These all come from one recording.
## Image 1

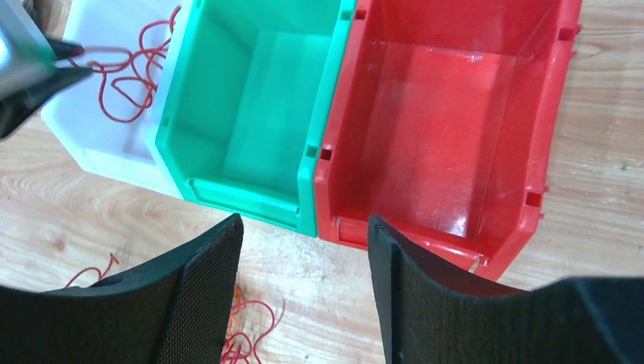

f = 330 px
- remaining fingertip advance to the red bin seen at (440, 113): 123 mm
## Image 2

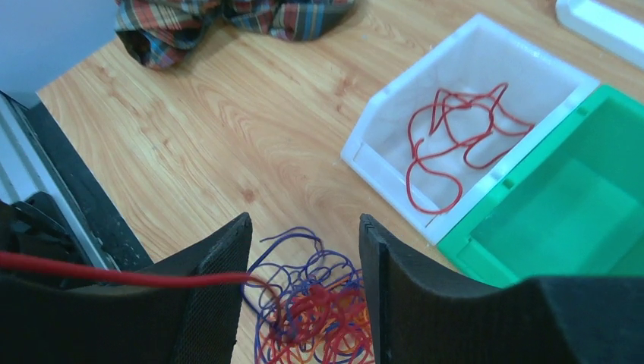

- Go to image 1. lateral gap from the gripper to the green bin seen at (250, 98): left 58 mm
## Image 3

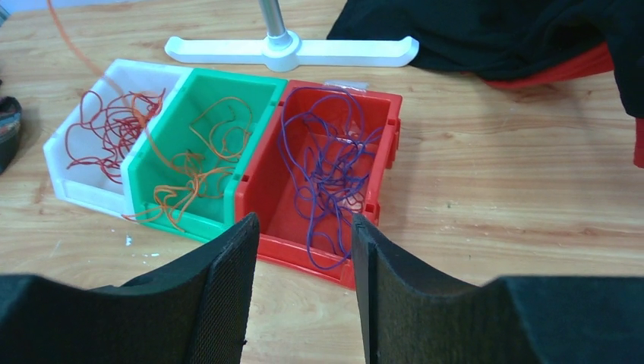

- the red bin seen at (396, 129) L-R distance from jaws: right 76 mm
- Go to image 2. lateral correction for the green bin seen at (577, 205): right 243 mm
